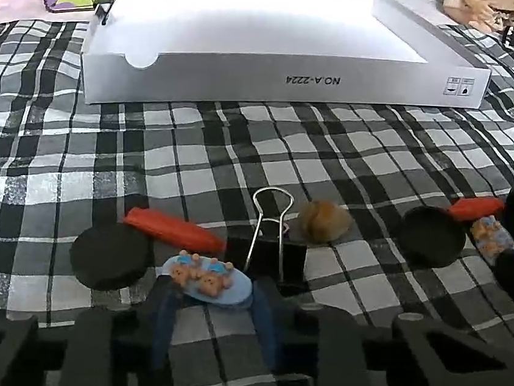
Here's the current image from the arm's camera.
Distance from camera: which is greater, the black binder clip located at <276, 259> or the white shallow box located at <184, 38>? The white shallow box.
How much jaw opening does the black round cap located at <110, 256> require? 1.3 inches.
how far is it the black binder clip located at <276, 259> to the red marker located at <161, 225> 2.0 inches.
